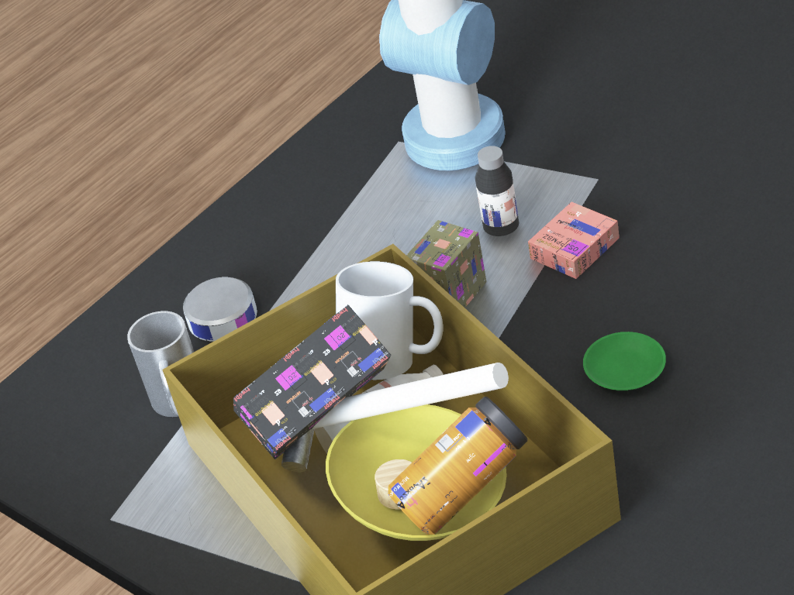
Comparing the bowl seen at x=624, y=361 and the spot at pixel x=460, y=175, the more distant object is the spot at pixel x=460, y=175.
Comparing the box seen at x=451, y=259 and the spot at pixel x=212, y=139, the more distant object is the spot at pixel x=212, y=139.
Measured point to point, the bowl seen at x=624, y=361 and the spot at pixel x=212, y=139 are 6.6 ft apart.
